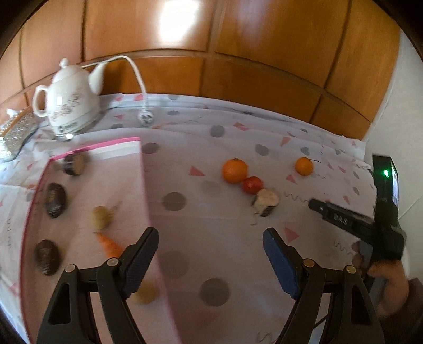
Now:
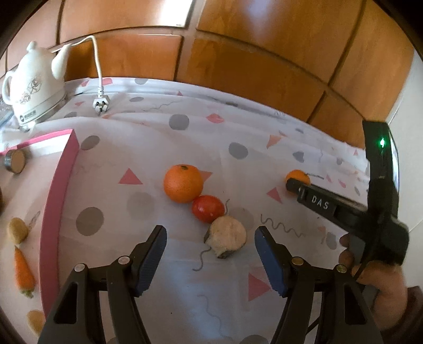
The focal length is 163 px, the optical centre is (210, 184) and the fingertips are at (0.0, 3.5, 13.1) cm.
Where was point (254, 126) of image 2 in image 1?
[269, 130]
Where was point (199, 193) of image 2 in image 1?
[246, 176]
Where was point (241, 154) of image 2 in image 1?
[264, 152]
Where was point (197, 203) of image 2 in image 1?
[246, 182]
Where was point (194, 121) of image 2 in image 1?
[228, 130]
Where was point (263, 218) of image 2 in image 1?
[286, 193]
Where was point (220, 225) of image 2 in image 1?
[263, 194]
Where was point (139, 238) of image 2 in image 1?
[216, 208]
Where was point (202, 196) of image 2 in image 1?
[250, 177]
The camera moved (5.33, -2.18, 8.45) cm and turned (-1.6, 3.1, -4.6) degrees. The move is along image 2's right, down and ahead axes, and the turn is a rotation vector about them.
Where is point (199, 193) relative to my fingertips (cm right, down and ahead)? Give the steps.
Match in image 1: (246, 176)
Lens distortion: small
Corrected for the turn = (246, 176) rotated by (1.6, -3.1, 4.6) degrees = (238, 174)
Parallax in x = 238 - 199 = 39 px
Pixels from centre = 238 - 210 = 28 px
Depth = (focal length * move right - pixels from centre * move ahead) / parallax = (163 * 5.33 - 28 * 8.45) / 39 = (868.79 - 236.6) / 39 = 632.19 / 39 = 16.2 cm
Right of the camera = (x - centre x) * depth / focal length = (199 - 210) * 16.2 / 163 = -1.1 cm
Down from the camera = (y - centre y) * depth / focal length = (193 - 184) * 16.2 / 163 = 0.9 cm
From the fingertips = (right, down, depth) - fingertips = (-1.1, 0.9, 16.2) - (0.0, 3.5, 13.1) = (-1.1, -2.6, 3.1) cm
Between the fingers? no
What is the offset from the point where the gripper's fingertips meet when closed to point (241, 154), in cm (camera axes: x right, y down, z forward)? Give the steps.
Match in image 1: (264, 152)
Lens distortion: too large to triangulate
Depth by eye: about 23.8 cm
Right of the camera: about 4.8 cm
Down from the camera: about -4.4 cm
From the fingertips = (right, down, depth) - fingertips = (4.8, -4.4, 23.8) - (0.0, 3.5, 13.1) = (4.8, -7.9, 10.7) cm
Between the fingers? no
